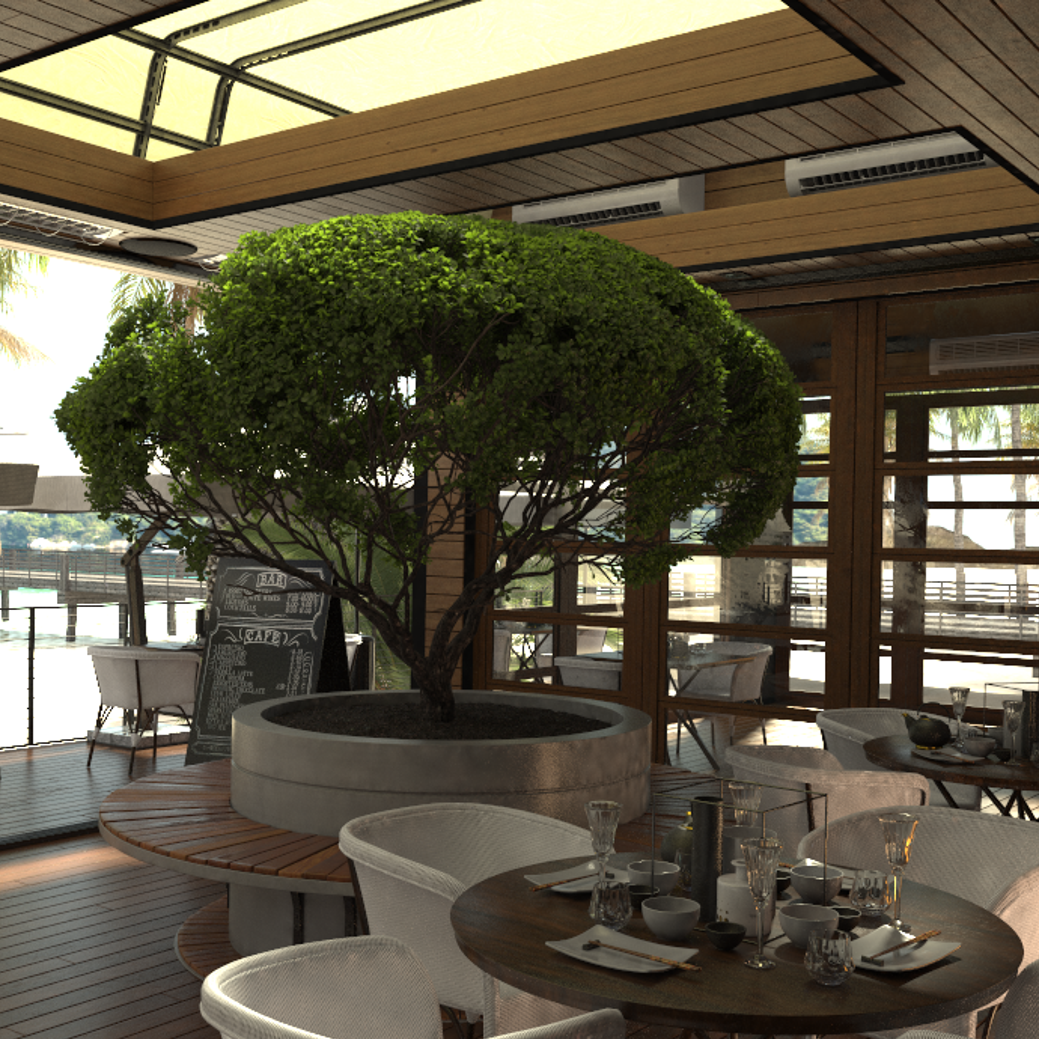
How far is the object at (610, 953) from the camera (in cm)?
248.9
